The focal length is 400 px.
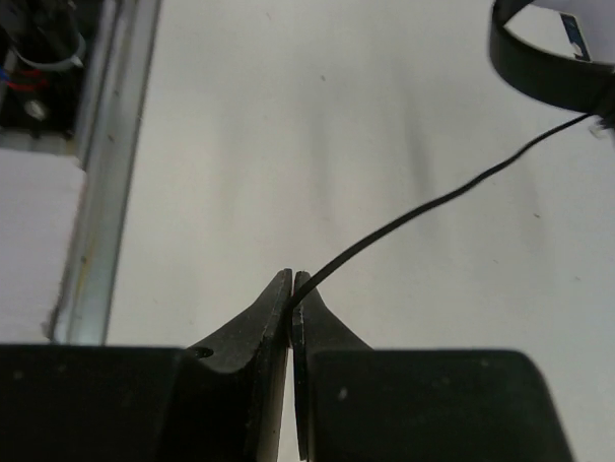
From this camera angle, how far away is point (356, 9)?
23.33 inches

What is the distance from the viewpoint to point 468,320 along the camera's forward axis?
42.8cm

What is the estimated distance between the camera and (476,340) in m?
0.42

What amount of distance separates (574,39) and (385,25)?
0.37 metres

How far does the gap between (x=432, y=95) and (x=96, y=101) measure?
426mm

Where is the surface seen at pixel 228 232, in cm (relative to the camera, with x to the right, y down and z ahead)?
(-8.0, 0.1, 40.8)

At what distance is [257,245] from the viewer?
0.41 m

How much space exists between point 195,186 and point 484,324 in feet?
1.14

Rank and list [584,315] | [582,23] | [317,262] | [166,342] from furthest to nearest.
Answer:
[582,23]
[584,315]
[317,262]
[166,342]

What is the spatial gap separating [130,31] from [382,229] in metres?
0.39

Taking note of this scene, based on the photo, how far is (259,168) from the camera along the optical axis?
1.464ft

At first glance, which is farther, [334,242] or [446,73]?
[446,73]

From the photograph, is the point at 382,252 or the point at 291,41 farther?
the point at 291,41

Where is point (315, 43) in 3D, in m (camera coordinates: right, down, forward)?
(0.010, -0.256, 0.545)

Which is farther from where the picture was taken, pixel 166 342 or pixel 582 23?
pixel 582 23

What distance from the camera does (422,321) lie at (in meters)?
0.41

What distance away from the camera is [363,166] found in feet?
1.57

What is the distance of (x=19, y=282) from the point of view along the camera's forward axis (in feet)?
1.13

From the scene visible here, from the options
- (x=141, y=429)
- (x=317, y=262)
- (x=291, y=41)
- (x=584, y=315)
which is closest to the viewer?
(x=141, y=429)

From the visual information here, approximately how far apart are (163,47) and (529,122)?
0.51 metres

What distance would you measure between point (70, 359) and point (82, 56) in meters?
0.51

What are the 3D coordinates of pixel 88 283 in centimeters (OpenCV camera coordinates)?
(-19.9, 4.8, 35.9)

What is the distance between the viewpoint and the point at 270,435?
0.235 feet
